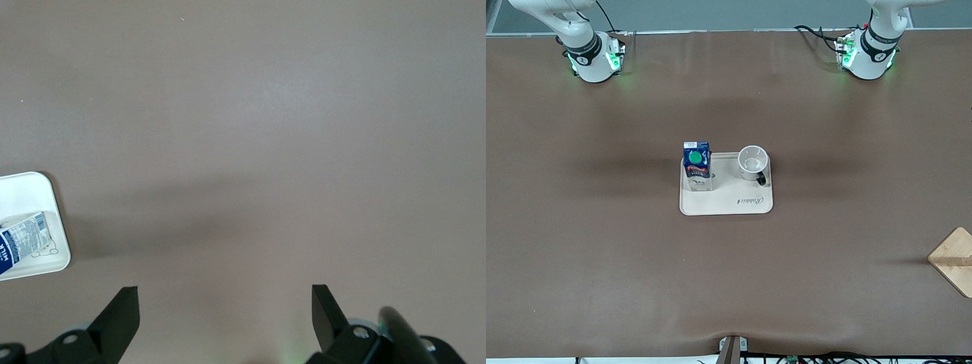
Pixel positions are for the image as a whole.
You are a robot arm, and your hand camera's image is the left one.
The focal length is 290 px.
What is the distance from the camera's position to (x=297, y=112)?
1.934ft

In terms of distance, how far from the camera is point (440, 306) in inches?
26.23

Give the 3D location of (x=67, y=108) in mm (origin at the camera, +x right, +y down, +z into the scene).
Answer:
(-357, -151, 586)

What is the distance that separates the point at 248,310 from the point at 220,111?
0.44 meters

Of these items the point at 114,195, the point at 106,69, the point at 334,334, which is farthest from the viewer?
the point at 114,195

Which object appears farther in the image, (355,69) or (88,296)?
(88,296)

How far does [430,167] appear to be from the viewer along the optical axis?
2.002ft

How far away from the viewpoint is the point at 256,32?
563 mm

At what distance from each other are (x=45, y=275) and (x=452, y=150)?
0.92 metres

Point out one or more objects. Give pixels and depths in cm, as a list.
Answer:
- milk [22, 241]: 54.1 cm

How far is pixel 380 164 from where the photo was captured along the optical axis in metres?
0.61

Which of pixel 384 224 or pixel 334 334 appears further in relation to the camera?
pixel 384 224

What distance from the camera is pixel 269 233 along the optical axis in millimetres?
634

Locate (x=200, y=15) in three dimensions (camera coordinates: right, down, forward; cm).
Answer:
(-8.5, -32.2, 55.7)

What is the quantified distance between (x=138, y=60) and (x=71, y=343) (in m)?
0.57

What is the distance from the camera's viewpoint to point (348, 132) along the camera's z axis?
0.60m

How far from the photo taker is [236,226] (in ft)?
2.07

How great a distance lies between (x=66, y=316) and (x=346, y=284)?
64.2cm
